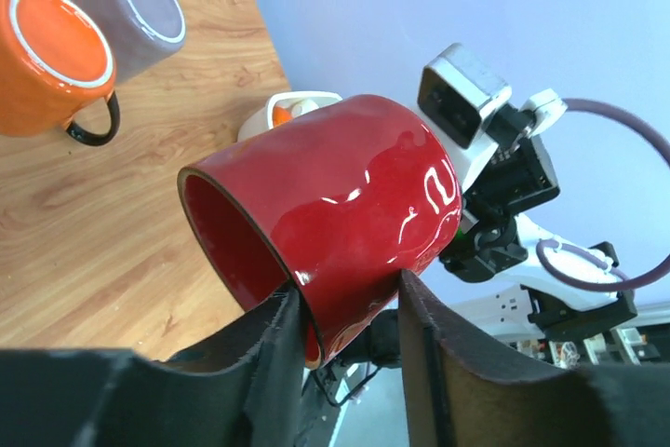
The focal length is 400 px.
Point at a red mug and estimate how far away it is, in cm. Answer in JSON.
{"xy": [324, 204], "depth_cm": 12.4}
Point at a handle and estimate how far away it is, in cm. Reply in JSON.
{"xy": [82, 135], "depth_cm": 35.2}
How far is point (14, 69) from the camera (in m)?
0.26
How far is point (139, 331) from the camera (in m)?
0.38
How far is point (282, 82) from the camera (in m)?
0.77
